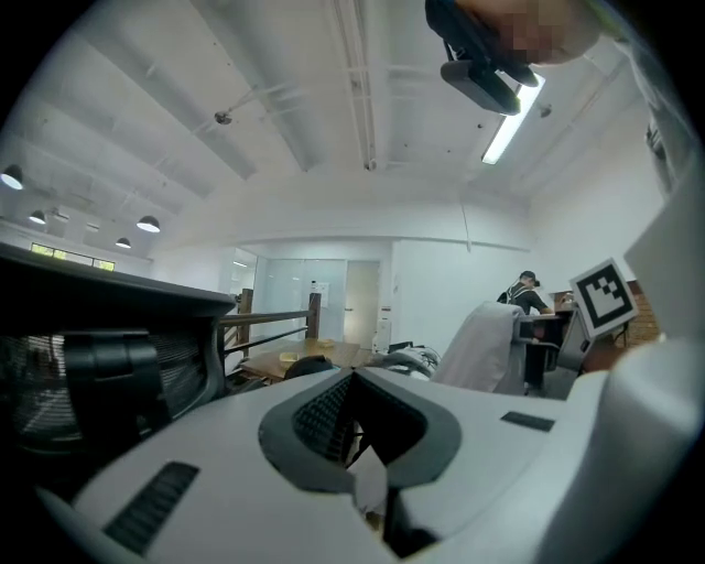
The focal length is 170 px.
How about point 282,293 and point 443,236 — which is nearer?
point 443,236

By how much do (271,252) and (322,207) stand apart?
8.973 feet

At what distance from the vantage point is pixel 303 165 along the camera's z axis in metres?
2.623

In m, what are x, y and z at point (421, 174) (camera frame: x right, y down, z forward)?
(1.187, -1.845, 2.421)

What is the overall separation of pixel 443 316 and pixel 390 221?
1688 mm

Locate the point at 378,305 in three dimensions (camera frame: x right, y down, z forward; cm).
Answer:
(70.8, 61.3, 433.8)

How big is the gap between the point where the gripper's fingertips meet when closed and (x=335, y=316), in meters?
4.566

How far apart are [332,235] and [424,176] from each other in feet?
6.160

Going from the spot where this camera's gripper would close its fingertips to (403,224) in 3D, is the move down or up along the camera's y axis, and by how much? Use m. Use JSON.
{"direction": "up", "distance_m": 0.961}

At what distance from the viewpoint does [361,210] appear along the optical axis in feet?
8.454

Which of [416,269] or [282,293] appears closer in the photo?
[416,269]

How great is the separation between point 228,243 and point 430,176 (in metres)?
4.191

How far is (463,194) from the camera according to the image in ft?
7.520

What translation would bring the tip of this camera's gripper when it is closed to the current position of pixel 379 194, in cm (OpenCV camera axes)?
(45.2, -151.3, 242.7)

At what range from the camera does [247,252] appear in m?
4.475

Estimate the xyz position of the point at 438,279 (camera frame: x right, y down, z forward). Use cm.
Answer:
(135.4, -5.2, 240.4)

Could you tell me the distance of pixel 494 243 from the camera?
2.169 meters

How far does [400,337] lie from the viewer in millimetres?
2479

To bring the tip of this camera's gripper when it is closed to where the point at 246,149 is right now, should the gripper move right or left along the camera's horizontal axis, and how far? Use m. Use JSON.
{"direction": "left", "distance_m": 1.932}

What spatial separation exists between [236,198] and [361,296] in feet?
12.963

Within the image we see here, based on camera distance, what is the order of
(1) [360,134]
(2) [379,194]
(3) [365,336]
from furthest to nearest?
(3) [365,336]
(2) [379,194]
(1) [360,134]

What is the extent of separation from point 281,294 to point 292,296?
39.3cm

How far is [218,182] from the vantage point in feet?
9.728

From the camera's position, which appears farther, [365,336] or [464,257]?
[365,336]

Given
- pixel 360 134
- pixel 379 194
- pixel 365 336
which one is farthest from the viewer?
pixel 365 336

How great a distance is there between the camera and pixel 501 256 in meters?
2.163

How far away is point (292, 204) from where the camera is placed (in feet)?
9.329
